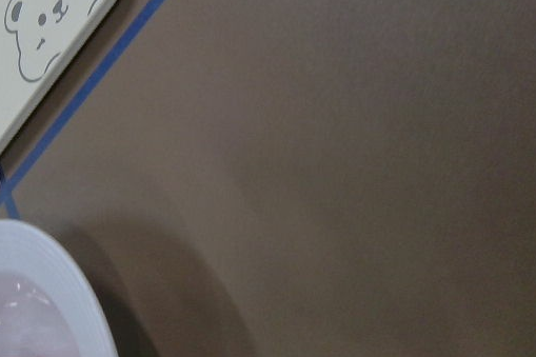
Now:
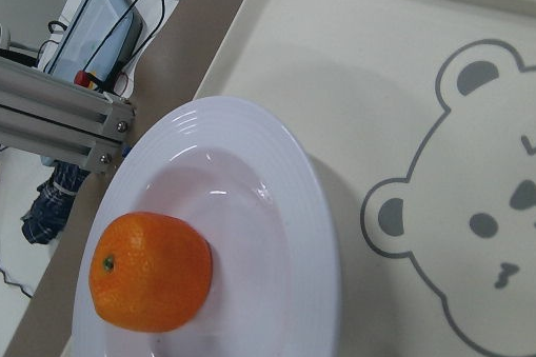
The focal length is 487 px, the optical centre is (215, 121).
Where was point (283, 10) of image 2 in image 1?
out of view
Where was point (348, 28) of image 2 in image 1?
out of view
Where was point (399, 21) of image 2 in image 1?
out of view
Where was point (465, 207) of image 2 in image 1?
[41, 9]
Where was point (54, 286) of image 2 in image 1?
out of view
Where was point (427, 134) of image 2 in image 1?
out of view
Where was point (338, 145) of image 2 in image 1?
out of view
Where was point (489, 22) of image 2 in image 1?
out of view
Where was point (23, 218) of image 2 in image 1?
out of view
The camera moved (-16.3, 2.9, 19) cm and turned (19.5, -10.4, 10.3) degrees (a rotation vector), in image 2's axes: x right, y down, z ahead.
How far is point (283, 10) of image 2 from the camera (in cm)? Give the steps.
Same point in image 1: out of view, so can't triangulate
Depth ≈ 32.1 cm
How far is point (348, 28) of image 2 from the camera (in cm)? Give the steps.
Same point in image 1: out of view, so can't triangulate
Depth ≈ 27.3 cm
